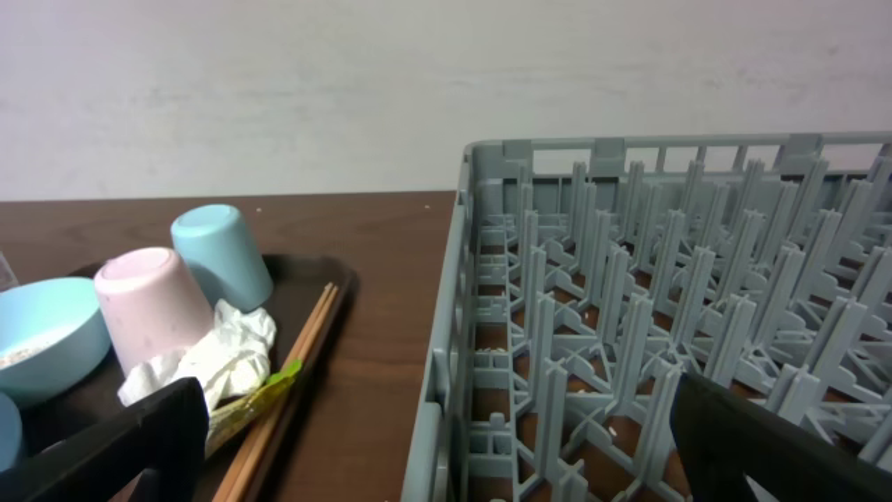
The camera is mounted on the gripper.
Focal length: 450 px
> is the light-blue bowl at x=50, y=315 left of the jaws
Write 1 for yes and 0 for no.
1
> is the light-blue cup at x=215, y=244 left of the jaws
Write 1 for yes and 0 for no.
1
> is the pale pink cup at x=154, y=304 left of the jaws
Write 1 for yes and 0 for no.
1
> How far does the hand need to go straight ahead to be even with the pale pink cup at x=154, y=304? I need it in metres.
0.19 meters
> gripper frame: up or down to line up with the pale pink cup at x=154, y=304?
down
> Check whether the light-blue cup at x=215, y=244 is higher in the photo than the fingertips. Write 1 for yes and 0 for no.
1
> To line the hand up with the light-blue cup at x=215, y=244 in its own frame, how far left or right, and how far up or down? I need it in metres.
0.19 meters left; 0.08 meters down
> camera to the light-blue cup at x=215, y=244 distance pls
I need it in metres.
0.37 meters
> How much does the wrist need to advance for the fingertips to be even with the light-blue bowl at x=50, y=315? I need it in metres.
0.25 meters
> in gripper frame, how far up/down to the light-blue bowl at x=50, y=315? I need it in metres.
0.14 meters down
